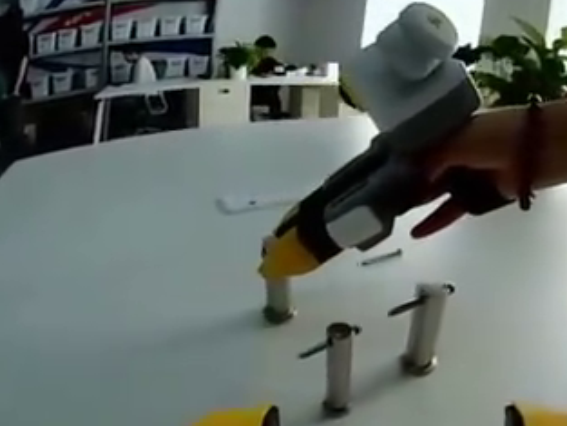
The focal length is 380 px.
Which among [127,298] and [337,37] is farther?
[337,37]

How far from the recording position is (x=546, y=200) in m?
0.558

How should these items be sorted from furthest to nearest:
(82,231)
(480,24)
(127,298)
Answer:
(480,24), (82,231), (127,298)

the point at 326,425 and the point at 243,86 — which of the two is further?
the point at 243,86

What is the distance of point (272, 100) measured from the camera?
4.091 meters

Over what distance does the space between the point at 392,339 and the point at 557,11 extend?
286.5cm

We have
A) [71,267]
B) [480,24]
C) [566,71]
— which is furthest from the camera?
[480,24]

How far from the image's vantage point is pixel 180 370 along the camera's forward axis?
0.800ft

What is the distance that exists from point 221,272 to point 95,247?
0.558 feet

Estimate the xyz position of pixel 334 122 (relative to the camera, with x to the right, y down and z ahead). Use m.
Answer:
(0.145, -0.273, 1.129)

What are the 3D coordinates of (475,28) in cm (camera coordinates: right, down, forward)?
(152.4, -162.9, 270.8)

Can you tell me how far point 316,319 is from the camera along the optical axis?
29.3cm

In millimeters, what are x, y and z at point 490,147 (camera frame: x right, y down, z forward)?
(117, -40, 196)

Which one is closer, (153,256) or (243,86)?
(153,256)

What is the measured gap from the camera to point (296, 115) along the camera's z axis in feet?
12.606

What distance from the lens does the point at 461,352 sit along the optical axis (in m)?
0.246

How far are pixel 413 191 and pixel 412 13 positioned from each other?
10.5cm

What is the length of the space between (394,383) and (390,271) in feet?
0.480

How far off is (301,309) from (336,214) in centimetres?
11.0

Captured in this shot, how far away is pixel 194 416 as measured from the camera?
0.684 ft

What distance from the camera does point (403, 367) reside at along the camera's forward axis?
239mm

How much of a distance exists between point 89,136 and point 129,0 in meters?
1.807

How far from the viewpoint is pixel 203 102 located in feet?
9.252
